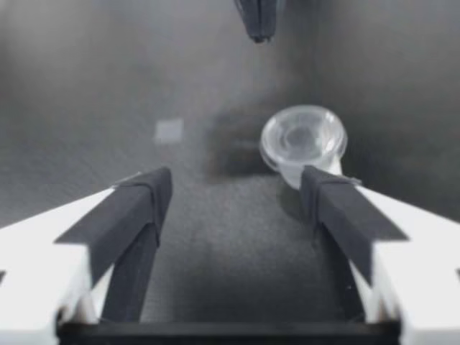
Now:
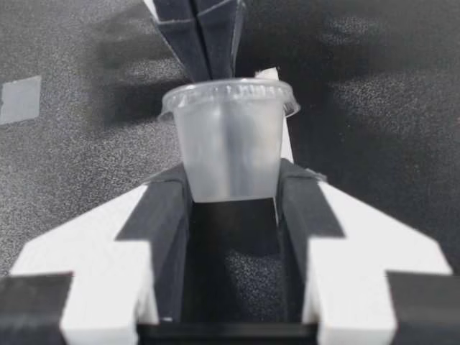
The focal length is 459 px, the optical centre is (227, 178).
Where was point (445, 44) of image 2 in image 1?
[432, 118]
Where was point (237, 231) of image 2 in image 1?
[301, 206]
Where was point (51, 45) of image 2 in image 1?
[190, 104]
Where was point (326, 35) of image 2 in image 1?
[361, 109]
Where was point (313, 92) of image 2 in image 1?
[351, 138]
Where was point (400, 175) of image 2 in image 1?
[402, 183]
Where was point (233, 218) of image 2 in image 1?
[298, 200]
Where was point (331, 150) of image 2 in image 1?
[361, 168]
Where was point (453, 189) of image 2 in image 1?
[433, 191]
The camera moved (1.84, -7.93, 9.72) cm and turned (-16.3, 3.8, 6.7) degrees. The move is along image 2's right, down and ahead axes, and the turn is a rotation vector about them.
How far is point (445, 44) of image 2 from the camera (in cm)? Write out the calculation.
In image 1: (432, 118)
Lens distortion: small
With the camera's turn undone = (432, 118) rotated by (16.3, -3.8, -6.7) degrees = (396, -44)
Parallax in y = -44 − 44 = -88 px
Pixels from centre = -44 − 178 = -222 px
Depth = (focal length × move down − pixels from centre × move ahead) ÷ parallax = (459 × (-7.93) − (-222) × 9.72) ÷ (-88) = (-3639.87 − (-2157.84)) ÷ (-88) = -1482.03 ÷ (-88) = 16.8 cm
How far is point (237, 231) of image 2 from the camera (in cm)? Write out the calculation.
In image 1: (301, 206)
Lens distortion: small
With the camera's turn undone = (301, 206) rotated by (16.3, -3.8, -6.7) degrees = (266, 67)
Parallax in y = 67 − 231 = -164 px
Pixels from centre = 67 − 178 = -111 px
Depth = (focal length × move down − pixels from centre × move ahead) ÷ parallax = (459 × (-7.93) − (-111) × 9.72) ÷ (-164) = (-3639.87 − (-1078.92)) ÷ (-164) = -2560.95 ÷ (-164) = 15.6 cm
